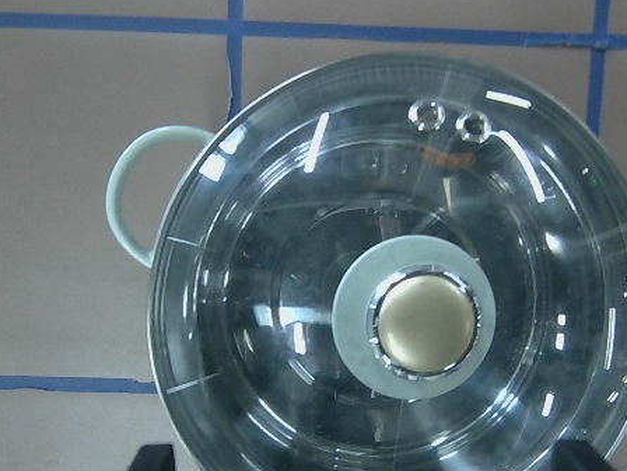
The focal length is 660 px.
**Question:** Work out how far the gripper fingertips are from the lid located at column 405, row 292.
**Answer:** 103 millimetres.

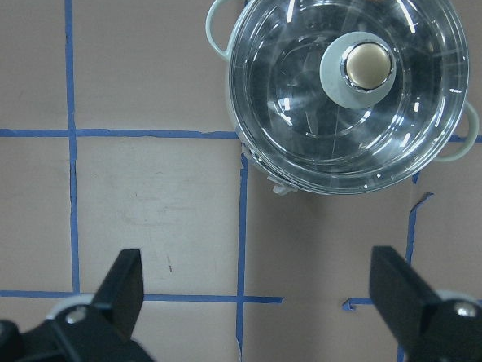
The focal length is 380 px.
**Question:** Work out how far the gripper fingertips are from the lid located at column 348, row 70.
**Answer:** 222 millimetres.

